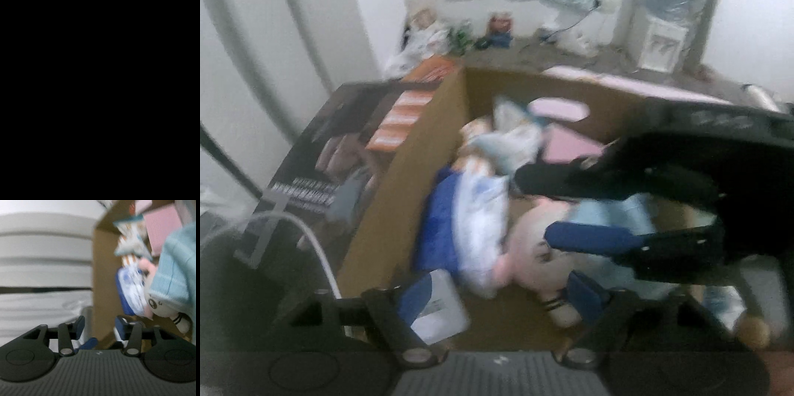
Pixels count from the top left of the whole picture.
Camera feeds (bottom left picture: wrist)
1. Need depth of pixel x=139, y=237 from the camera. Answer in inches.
Roughly 8.0 in.
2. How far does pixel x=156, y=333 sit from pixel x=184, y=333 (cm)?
Roughly 15.1 cm.
